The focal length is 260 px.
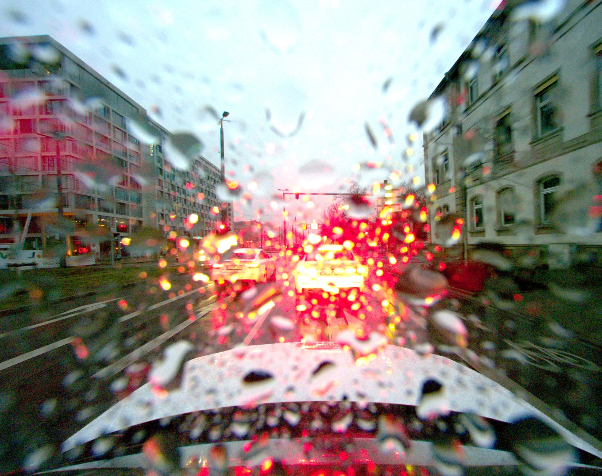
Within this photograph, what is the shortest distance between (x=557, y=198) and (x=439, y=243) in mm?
10203

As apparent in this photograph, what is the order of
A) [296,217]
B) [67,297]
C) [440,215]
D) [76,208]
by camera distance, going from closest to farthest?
[67,297] < [440,215] < [76,208] < [296,217]

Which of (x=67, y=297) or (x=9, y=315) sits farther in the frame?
(x=67, y=297)

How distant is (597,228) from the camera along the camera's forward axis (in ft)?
27.3

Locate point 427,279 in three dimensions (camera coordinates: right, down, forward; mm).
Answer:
(4817, 1568, 9601)

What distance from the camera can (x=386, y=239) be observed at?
6083 millimetres

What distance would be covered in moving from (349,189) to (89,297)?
16.5 m

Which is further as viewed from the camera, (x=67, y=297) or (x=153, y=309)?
(x=67, y=297)

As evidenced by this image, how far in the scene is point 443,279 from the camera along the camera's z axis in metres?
8.84

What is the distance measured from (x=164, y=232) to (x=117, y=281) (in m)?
61.5

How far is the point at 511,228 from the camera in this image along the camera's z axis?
12.2 meters

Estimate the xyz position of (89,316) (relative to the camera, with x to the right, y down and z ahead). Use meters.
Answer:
(-4.67, 1.71, 5.94)

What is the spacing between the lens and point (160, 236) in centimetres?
6538

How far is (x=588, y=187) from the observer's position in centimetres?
866

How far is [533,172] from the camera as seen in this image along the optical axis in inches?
431

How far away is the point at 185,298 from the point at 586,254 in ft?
44.6

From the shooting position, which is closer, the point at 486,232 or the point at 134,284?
the point at 134,284

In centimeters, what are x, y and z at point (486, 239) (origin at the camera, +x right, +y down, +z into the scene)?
(1057, 11, 1424)

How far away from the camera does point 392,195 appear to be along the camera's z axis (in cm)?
1937

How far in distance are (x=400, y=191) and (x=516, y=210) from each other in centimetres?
801

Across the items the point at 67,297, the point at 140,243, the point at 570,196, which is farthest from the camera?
the point at 140,243

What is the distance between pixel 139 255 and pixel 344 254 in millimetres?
66955

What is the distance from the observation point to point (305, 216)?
72962 millimetres
